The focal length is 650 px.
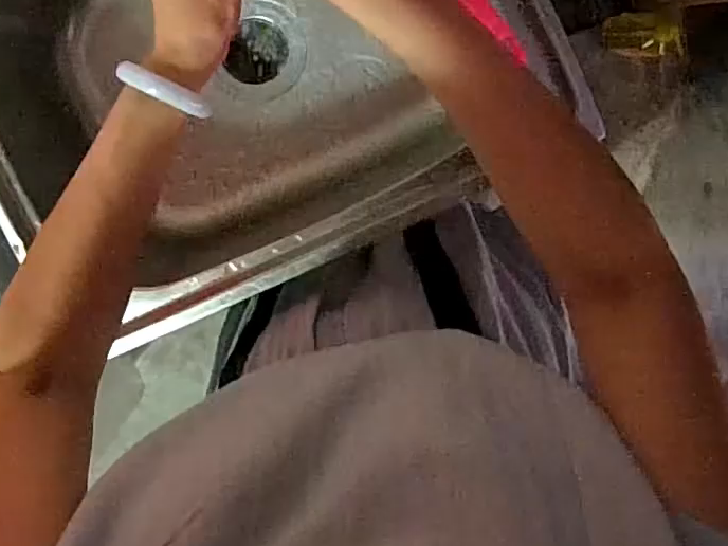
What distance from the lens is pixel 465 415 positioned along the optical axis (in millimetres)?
279

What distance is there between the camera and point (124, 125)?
1.091 feet

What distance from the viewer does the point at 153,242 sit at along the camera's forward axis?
2.282 ft

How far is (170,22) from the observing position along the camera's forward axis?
0.33 metres

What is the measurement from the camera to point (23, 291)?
1.029 feet

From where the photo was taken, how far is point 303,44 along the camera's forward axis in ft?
2.10

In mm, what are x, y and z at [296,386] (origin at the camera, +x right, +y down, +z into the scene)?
(-33, 57, 324)

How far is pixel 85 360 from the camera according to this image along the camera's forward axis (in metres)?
0.33

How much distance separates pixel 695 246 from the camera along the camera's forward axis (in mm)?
1280

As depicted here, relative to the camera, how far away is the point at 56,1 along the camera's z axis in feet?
1.89
